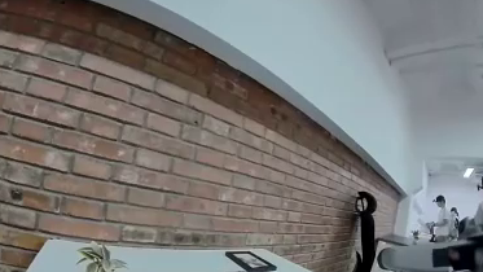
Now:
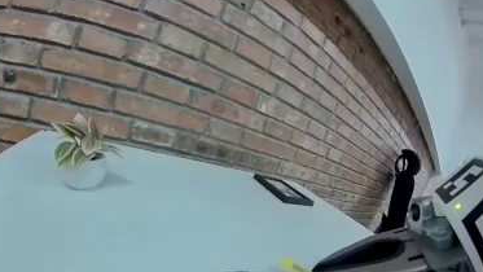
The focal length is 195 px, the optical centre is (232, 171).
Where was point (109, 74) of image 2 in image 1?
[100, 192]
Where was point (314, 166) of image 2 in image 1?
[277, 231]
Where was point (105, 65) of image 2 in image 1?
[96, 185]
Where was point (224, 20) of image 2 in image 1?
[183, 138]
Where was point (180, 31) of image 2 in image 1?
[151, 153]
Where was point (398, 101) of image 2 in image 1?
[342, 154]
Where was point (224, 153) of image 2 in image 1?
[198, 238]
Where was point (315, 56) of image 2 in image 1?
[259, 146]
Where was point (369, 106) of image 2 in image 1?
[316, 168]
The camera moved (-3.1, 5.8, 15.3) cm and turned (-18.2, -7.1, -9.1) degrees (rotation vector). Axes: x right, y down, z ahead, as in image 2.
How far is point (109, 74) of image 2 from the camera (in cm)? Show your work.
Same point in image 1: (100, 192)
Lens distortion: too large to triangulate
Estimated depth ~ 36.0 cm
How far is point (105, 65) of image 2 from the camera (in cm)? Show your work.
Same point in image 1: (96, 185)
Lens distortion: too large to triangulate
Estimated depth ~ 34.9 cm
